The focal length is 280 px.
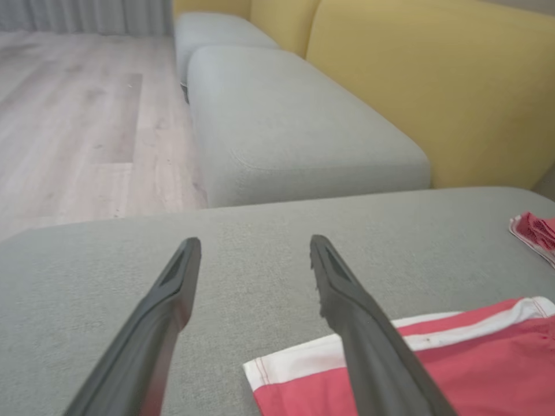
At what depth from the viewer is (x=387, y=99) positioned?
0.984 meters

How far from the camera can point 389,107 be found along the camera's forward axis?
3.195 ft

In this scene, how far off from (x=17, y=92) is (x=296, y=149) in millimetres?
1813

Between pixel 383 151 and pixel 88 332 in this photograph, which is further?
pixel 383 151

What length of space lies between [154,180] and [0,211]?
49.1 cm

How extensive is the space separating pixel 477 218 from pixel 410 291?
0.839 ft

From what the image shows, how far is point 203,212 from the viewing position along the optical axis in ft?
1.423

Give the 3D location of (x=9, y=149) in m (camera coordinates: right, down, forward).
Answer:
(-1.109, -0.248, 1.063)

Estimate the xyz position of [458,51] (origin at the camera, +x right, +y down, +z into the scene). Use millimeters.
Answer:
(460, -398, 753)

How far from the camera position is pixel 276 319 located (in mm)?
292

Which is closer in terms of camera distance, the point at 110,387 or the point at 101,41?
the point at 110,387

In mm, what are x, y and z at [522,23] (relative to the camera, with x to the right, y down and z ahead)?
(548, -413, 654)

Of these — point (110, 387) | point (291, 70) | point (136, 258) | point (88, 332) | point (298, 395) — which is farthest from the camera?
point (291, 70)

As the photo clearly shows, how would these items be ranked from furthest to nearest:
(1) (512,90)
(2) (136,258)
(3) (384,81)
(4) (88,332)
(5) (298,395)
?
(3) (384,81) > (1) (512,90) > (2) (136,258) > (4) (88,332) > (5) (298,395)

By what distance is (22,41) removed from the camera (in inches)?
91.16

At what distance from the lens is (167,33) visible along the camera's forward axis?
303.8 centimetres

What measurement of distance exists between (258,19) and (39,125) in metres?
1.693

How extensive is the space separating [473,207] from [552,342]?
31.8 cm

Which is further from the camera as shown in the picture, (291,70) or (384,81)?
(291,70)

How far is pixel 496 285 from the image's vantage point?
0.379m

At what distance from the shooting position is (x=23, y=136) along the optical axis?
1.151m

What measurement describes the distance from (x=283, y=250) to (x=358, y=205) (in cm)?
18.6

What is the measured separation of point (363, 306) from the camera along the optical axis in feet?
0.241
